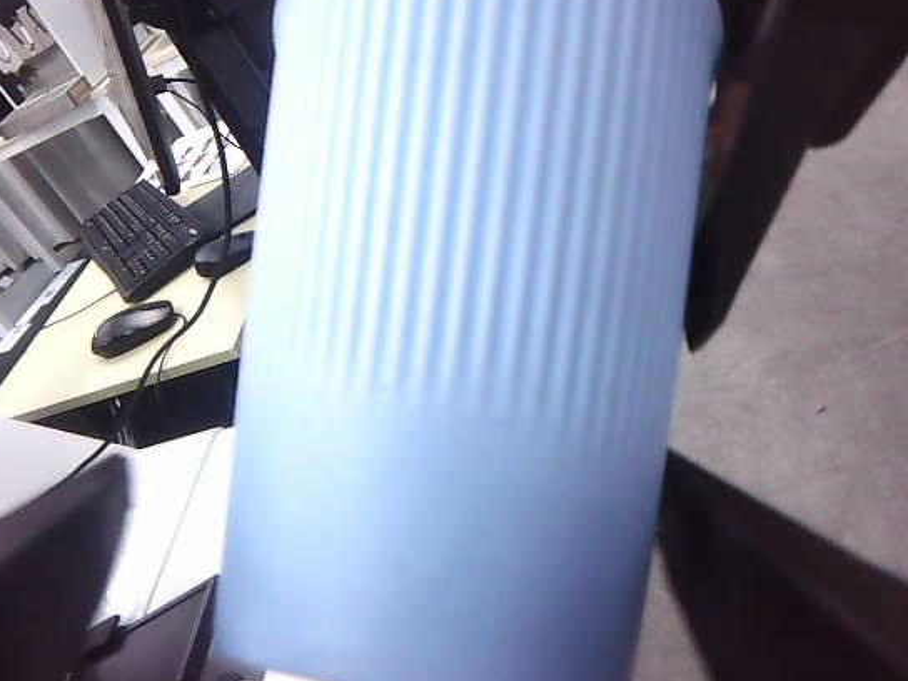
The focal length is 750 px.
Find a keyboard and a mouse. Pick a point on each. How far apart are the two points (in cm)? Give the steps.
Keyboard: pixel (149, 237), depth ≈ 107.9 cm
Mouse: pixel (136, 327), depth ≈ 88.6 cm
Offset in the image plane ≈ 12.9 cm
Depth offset = 107.9 - 88.6 = 19.3 cm
Total distance = sqrt(offset in the image plane^2 + depth offset^2) = sqrt(12.9^2 + 19.3^2) = 23.2 cm
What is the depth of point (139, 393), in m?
0.815
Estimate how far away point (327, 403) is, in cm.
8.9
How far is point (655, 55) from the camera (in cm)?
9.1
